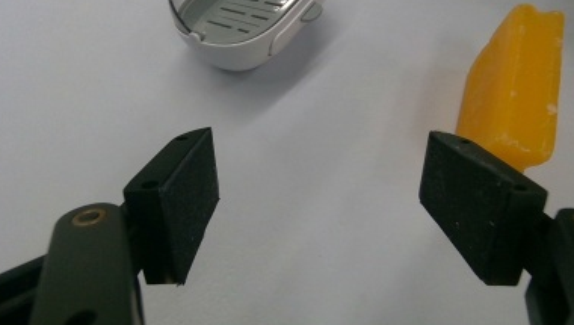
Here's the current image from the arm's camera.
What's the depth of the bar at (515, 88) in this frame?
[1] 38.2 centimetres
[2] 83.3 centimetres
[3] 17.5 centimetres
3
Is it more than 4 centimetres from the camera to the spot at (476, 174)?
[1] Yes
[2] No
1
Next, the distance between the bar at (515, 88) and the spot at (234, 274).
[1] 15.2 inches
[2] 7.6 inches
2
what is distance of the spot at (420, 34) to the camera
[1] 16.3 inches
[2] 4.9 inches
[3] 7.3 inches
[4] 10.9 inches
4
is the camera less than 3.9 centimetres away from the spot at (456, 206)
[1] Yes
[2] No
2
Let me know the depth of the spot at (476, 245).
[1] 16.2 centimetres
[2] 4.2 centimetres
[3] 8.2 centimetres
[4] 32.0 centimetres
3
